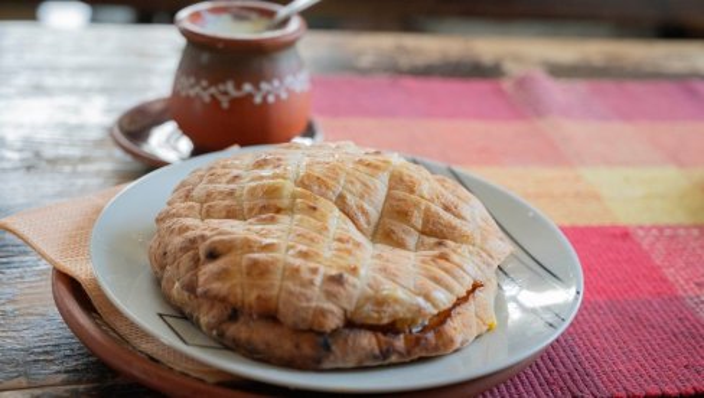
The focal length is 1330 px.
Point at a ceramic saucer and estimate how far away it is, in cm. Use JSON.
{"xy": [166, 134], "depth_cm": 94.4}
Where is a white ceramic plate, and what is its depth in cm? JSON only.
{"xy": [507, 346], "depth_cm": 64.6}
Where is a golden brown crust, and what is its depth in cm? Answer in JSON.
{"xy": [326, 254], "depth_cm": 63.2}
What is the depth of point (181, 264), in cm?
64.4
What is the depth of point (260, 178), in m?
0.684
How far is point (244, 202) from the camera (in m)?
0.671
